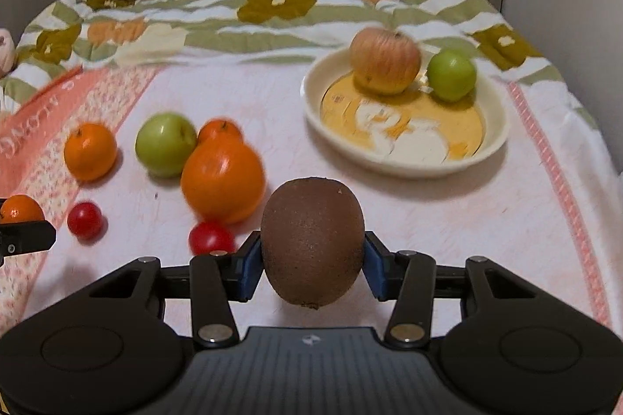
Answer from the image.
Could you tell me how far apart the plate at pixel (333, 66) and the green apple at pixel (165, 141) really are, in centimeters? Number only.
18.8

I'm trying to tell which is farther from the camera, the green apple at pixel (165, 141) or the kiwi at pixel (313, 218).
green apple

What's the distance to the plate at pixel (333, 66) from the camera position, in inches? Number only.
13.2

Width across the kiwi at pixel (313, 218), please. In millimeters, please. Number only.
40

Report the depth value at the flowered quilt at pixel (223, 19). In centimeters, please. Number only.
91.2

